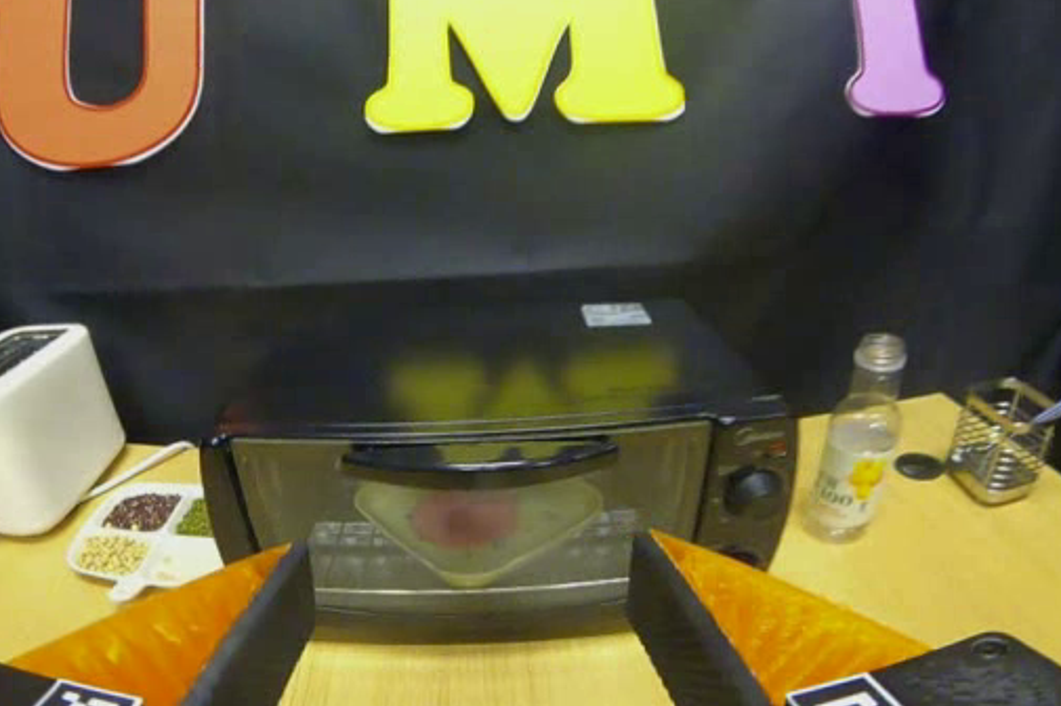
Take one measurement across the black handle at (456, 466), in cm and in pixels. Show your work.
True size ≈ 13.2 cm
Edges: (341, 470), (612, 461)
Size in pixels = √((612 - 341)² + (470 - 461)²) = 271 px
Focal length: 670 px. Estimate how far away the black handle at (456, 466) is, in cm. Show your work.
Depth = focal length · true size / size in pixels = 670 · 13.2 / 271 = 32.6 cm
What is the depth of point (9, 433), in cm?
42.5
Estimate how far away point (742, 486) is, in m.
0.32
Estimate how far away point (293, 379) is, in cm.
39.0
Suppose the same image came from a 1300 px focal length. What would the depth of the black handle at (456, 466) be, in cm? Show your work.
Depth = focal length · true size / size in pixels = 1300 · 13.2 / 271 = 63.3 cm
